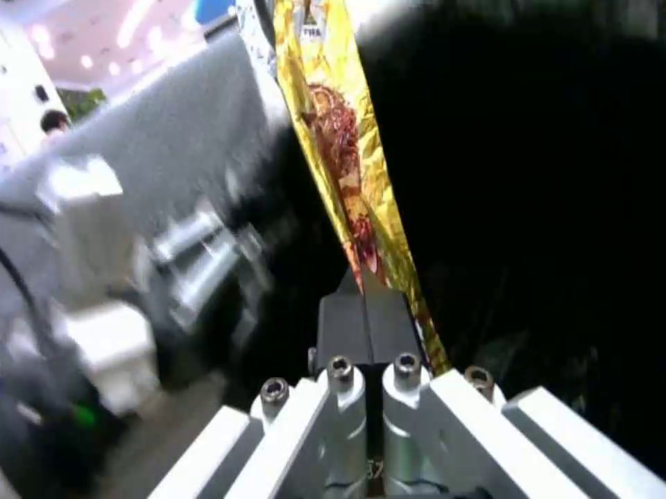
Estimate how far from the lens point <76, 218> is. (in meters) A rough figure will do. 0.16
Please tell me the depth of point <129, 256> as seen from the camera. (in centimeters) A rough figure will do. 17
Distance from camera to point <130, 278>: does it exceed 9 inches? nope
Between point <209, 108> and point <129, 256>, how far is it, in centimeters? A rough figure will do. 34
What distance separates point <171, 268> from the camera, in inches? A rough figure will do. 8
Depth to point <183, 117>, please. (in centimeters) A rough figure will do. 48
